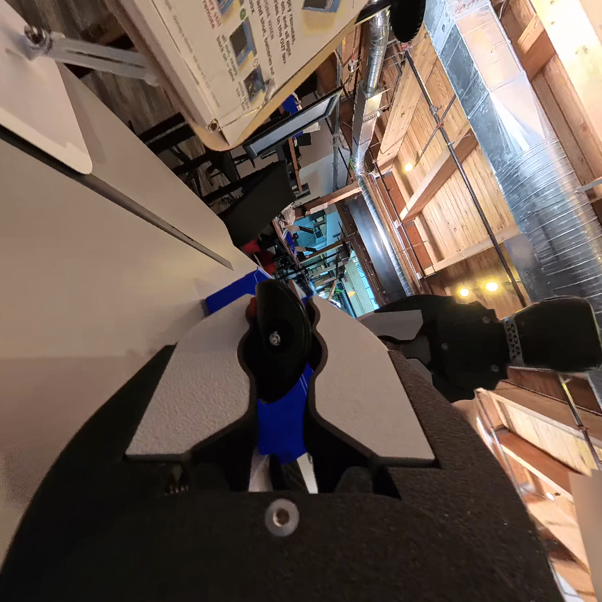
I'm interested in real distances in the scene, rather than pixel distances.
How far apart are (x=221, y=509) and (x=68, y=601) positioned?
22 millimetres

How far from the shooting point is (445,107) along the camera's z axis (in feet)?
13.679

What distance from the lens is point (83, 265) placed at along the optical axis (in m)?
0.230

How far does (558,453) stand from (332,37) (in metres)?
6.221

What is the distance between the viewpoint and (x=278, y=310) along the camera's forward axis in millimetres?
100

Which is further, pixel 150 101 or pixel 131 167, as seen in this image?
pixel 150 101

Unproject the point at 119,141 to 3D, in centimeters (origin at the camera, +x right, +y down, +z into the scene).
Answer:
(-25.1, -21.6, 39.1)

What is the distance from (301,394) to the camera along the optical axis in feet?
1.365

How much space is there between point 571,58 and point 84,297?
9.761ft

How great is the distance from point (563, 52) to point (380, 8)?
1.303 m

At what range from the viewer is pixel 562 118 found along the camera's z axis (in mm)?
2793

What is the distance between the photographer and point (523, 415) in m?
5.073

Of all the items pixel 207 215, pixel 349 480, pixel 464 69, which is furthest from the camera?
pixel 464 69

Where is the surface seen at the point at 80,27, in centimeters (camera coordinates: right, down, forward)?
(-170.2, -207.8, 221.9)

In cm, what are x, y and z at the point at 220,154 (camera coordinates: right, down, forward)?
(-81.1, -142.2, 286.2)

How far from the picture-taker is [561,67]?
2.647 m

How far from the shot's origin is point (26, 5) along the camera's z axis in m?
1.625

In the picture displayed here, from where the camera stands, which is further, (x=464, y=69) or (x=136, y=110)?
(x=136, y=110)

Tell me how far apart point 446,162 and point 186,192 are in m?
4.329

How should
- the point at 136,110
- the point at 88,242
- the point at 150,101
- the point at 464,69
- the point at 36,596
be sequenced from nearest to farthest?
1. the point at 36,596
2. the point at 88,242
3. the point at 464,69
4. the point at 136,110
5. the point at 150,101

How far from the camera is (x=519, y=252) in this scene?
101.29 inches

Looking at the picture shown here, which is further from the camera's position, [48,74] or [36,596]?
[48,74]

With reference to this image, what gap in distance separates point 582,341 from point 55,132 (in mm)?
435
